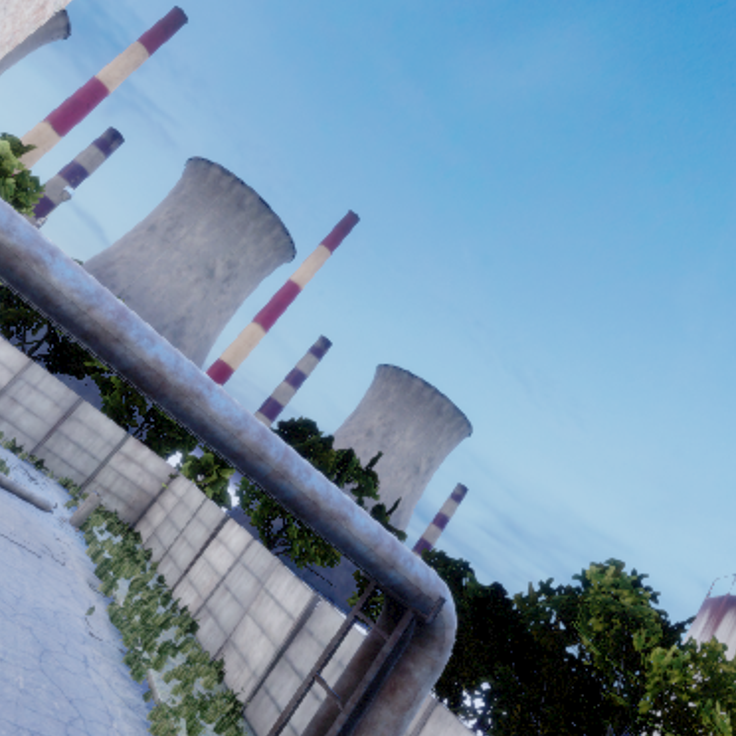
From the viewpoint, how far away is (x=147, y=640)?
56.5ft

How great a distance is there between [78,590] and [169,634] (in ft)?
12.5

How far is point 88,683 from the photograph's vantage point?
1278 centimetres

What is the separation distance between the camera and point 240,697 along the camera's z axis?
18.5 metres

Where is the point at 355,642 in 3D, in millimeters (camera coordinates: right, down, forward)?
(-349, 7232, 16920)

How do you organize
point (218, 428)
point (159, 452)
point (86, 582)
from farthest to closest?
point (159, 452)
point (86, 582)
point (218, 428)

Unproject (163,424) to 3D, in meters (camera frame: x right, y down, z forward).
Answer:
(-11.67, 3.18, 36.14)

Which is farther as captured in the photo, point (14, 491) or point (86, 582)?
point (14, 491)

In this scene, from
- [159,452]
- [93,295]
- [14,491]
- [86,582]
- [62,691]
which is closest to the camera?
[93,295]

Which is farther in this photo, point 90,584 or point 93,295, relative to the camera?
point 90,584

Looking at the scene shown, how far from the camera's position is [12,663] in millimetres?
11333

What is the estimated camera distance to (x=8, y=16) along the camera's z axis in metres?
14.4

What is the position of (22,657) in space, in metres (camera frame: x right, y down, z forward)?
(-6.36, 5.32, 11.80)

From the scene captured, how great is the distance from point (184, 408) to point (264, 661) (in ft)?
47.5

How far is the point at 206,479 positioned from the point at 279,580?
49.4ft

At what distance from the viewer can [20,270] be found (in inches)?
233

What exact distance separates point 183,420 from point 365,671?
4.93 m

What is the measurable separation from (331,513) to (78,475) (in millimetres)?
27825

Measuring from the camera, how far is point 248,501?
97.5 ft

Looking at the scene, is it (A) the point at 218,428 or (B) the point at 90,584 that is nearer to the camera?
(A) the point at 218,428

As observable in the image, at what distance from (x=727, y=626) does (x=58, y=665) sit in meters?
82.7

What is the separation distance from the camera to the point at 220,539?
2580cm

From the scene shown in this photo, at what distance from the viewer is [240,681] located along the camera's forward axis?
18928 millimetres
